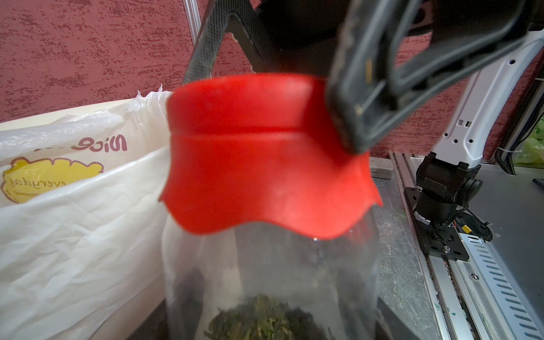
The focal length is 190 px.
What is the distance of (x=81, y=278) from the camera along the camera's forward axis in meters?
0.100

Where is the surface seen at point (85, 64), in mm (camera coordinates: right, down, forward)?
(-427, -226, 441)

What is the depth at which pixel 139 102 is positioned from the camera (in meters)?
0.277

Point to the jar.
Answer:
(294,265)

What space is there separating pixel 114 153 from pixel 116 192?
0.786 feet

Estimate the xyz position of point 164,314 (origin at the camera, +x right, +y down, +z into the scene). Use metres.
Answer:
(-0.037, 0.048, 0.067)

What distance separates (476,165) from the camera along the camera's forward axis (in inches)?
13.05

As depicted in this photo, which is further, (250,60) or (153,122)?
(153,122)

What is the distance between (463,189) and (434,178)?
0.137 feet

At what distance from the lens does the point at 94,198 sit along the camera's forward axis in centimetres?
9.3

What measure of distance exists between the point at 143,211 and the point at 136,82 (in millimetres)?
601

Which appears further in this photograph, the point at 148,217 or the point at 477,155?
the point at 477,155

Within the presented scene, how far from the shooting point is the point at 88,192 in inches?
3.58

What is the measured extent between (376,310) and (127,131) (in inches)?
13.74

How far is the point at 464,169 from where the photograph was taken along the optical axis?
324mm

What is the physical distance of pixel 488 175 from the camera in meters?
0.553

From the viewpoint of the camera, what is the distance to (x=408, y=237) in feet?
1.341

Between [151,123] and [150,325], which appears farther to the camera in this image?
[151,123]
